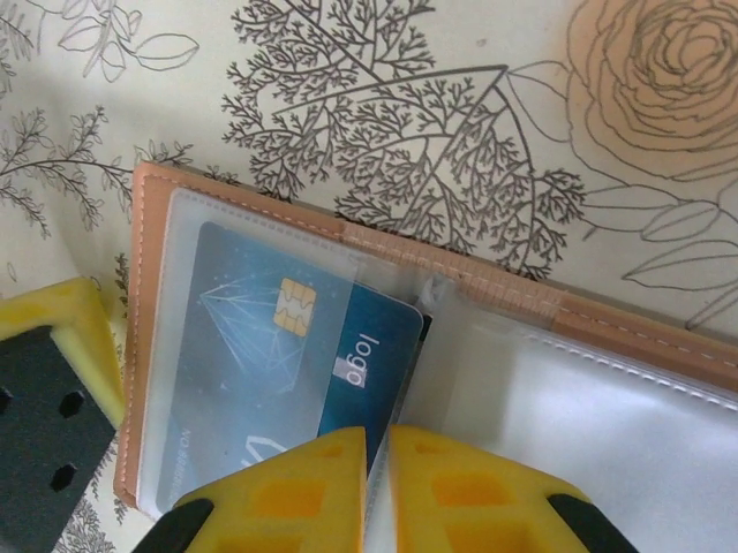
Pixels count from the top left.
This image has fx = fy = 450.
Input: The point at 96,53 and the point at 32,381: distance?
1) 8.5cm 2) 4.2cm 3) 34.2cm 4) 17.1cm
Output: 1)
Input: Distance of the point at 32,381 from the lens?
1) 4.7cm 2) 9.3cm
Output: 2)
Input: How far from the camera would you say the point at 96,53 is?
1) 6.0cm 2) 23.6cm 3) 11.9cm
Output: 3)
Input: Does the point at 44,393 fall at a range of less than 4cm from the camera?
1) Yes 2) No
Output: 2)
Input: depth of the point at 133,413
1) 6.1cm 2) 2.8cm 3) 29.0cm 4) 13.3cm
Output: 4)
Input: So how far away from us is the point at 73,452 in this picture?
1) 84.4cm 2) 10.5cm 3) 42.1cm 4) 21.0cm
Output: 2)
